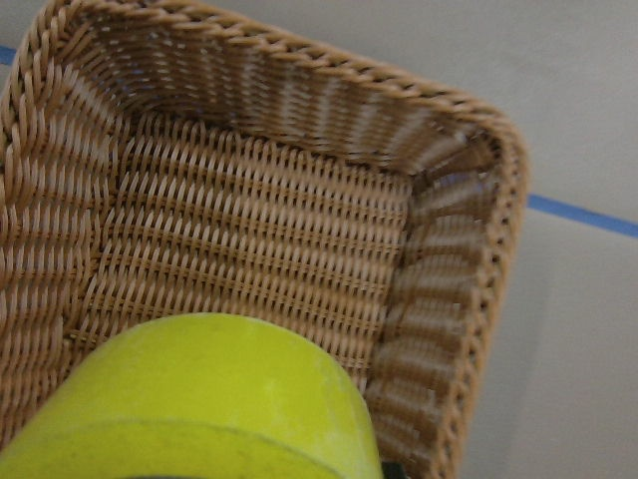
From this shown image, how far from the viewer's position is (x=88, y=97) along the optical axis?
0.759 ft

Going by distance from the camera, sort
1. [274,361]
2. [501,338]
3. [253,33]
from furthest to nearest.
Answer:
1. [501,338]
2. [253,33]
3. [274,361]

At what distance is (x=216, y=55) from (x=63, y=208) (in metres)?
0.108

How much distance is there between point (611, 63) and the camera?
313mm

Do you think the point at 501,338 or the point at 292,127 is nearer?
the point at 292,127

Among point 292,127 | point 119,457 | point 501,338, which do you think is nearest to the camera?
point 119,457

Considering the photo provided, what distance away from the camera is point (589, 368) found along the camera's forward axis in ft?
1.021

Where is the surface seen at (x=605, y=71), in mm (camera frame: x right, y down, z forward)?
(194, -116, 313)

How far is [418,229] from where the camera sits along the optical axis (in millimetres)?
276

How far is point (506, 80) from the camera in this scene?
11.92 inches

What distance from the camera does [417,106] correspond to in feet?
0.754

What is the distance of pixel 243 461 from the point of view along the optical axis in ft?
0.293

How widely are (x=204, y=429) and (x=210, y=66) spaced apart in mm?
190

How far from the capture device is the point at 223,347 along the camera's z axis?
116mm

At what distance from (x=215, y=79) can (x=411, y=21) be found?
0.137m

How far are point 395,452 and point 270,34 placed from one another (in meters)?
0.219

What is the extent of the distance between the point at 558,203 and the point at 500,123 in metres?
0.109

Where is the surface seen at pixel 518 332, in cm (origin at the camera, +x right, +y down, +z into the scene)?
(13.1, 5.9, 30.4)

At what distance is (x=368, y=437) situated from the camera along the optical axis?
0.124 meters

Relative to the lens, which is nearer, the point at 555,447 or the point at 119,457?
the point at 119,457

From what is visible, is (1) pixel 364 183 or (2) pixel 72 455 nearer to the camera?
(2) pixel 72 455

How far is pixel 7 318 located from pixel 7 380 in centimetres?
3.2

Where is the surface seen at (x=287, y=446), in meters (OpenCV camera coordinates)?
(-0.006, 0.041, 0.094)
